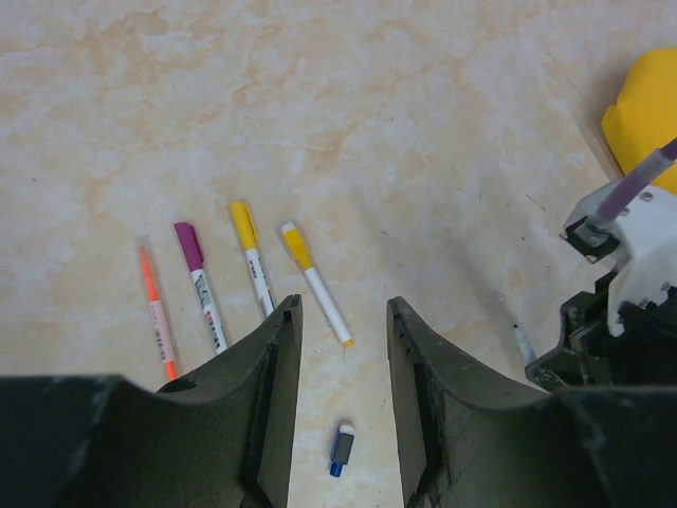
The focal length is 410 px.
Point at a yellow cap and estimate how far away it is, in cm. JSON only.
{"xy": [240, 212], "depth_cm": 34.1}
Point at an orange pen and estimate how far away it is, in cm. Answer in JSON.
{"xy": [161, 327], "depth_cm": 31.8}
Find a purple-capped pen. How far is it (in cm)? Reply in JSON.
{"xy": [186, 233], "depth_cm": 33.2}
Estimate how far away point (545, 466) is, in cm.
3.8
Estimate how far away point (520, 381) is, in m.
0.36
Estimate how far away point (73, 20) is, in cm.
36.1
